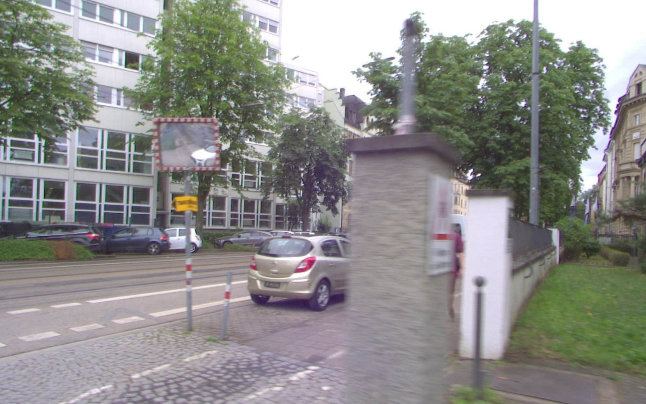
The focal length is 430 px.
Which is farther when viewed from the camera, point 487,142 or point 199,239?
point 487,142

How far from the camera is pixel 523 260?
837 centimetres

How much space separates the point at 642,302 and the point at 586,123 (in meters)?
24.0

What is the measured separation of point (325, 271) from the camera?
8677mm

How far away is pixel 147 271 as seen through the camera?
14.4 metres

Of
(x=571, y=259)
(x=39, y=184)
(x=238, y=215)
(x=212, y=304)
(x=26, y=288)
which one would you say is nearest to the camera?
(x=212, y=304)

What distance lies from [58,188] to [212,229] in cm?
1291

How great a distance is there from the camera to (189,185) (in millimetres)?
38495

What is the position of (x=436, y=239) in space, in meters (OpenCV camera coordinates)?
(0.59, 0.18, 2.24)

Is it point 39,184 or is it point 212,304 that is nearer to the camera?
point 212,304

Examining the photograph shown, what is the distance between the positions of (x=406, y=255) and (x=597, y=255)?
2947 centimetres

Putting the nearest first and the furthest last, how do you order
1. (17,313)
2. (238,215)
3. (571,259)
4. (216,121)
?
(216,121)
(17,313)
(571,259)
(238,215)

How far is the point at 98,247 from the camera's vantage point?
66.7 ft

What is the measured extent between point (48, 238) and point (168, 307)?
14284mm

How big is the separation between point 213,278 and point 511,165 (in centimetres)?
1844

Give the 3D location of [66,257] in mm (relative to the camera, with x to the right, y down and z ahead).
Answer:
(-10706, 2224, 18188)

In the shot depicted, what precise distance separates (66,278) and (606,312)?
12704 millimetres

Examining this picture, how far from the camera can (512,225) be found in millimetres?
4969

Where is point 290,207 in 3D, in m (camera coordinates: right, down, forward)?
(-3.54, 0.60, 46.83)

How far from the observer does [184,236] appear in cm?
2563

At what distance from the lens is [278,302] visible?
31.3ft

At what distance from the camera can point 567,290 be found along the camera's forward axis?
9.81 m

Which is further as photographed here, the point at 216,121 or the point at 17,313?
the point at 17,313
